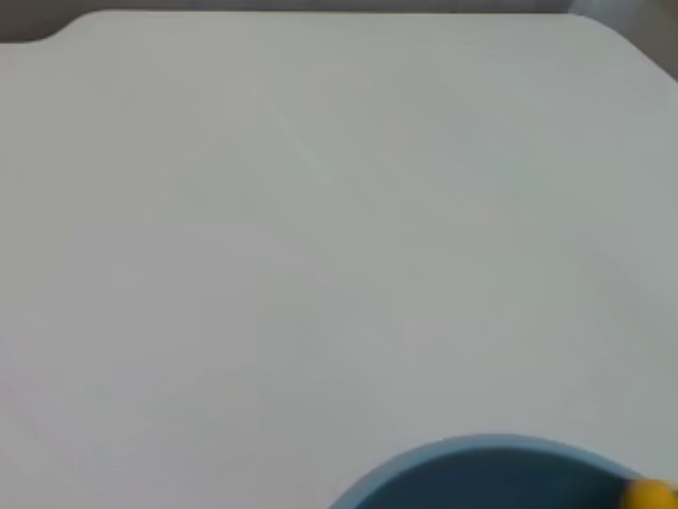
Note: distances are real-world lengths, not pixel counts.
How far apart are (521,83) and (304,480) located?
311 mm

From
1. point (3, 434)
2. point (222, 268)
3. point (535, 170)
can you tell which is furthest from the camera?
point (535, 170)

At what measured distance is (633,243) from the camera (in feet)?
1.909

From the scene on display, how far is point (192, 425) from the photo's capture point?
39.8cm

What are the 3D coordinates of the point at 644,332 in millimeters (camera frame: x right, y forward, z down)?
(114, 533, 29)

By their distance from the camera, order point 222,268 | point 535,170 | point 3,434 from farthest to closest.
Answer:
point 535,170 → point 222,268 → point 3,434

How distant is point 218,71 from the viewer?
545mm

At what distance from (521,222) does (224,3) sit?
0.164m

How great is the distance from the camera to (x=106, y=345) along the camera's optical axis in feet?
1.332

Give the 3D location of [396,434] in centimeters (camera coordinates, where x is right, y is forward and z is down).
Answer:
(1.7, 43.1, 5.5)

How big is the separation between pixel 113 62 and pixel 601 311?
206 mm

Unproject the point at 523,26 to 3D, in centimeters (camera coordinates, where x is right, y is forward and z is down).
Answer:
(9.4, 71.1, -11.6)

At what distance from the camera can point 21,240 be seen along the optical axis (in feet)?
1.385

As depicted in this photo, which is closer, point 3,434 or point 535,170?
point 3,434

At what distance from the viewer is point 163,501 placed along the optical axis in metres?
0.372

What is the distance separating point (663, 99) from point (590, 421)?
283mm

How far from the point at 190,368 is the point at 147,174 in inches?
3.52

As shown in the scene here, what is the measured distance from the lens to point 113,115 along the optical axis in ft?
1.613

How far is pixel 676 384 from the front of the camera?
51.5 centimetres

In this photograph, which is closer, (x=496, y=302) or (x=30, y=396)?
(x=30, y=396)

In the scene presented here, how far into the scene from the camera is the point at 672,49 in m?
1.886

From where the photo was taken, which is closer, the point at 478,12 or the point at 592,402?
the point at 592,402

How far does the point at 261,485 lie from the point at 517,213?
0.692 feet
